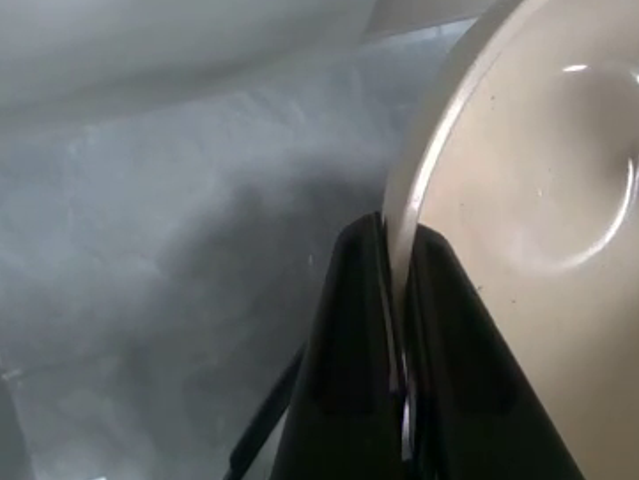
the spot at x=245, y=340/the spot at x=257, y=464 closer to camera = spot at x=257, y=464
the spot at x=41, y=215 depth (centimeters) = 60.6
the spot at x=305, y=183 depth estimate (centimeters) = 62.4
